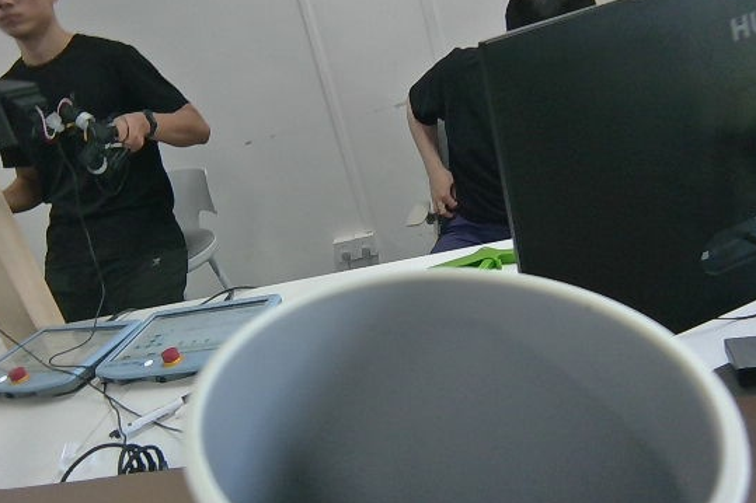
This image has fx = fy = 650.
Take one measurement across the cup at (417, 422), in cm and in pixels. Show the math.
Actual size ≈ 8.8 cm
Edge pixels: (190, 422), (741, 422)
Size in pixels = 741 - 190 = 551 px
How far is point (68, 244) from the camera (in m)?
1.688
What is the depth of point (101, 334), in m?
1.284
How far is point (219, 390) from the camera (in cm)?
11.6
